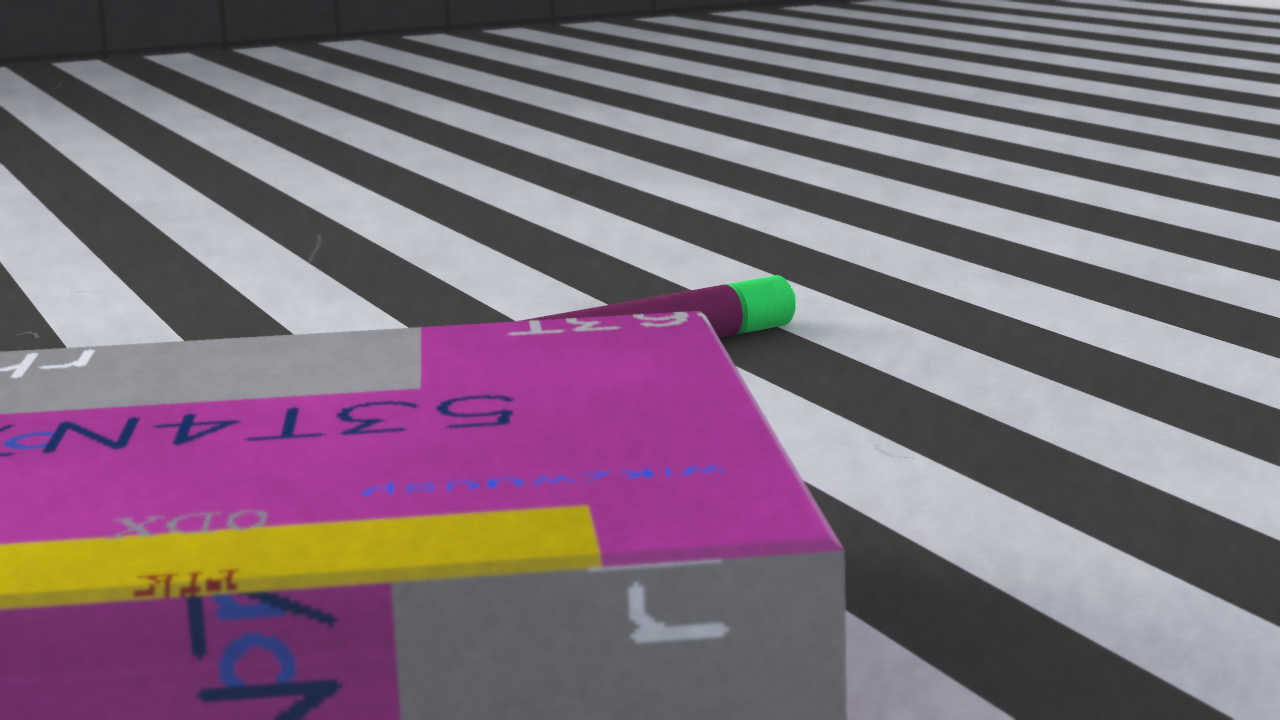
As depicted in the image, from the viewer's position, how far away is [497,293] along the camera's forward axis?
364 millimetres

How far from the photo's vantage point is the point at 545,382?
199 millimetres

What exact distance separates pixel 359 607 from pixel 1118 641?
8.4 centimetres

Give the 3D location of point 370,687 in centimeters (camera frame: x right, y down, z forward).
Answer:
(-2.0, 2.4, 15.1)

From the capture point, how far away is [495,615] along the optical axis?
15.1cm

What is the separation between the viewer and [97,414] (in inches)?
7.64

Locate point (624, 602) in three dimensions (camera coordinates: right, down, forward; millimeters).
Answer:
(-1, 18, 152)

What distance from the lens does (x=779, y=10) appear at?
897 mm

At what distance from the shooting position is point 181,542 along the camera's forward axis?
6.20 inches

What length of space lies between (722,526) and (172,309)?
8.80 inches

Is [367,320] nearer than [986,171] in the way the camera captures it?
Yes

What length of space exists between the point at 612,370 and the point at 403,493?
1.59 inches

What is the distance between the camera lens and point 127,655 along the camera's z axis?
14.9 cm

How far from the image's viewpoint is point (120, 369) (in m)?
0.210

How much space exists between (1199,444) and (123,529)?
0.492 ft

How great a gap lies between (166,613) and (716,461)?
4.8 cm

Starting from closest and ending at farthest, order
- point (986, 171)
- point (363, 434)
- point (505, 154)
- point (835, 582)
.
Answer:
1. point (835, 582)
2. point (363, 434)
3. point (986, 171)
4. point (505, 154)

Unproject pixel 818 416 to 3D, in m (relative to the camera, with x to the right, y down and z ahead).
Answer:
(0.024, 0.008, 0.281)

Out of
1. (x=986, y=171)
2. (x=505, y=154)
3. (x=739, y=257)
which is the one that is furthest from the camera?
(x=505, y=154)

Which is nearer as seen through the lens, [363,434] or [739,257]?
[363,434]

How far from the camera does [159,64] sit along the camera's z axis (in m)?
0.770

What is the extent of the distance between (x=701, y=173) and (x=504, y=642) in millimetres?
337

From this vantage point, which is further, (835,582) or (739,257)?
(739,257)
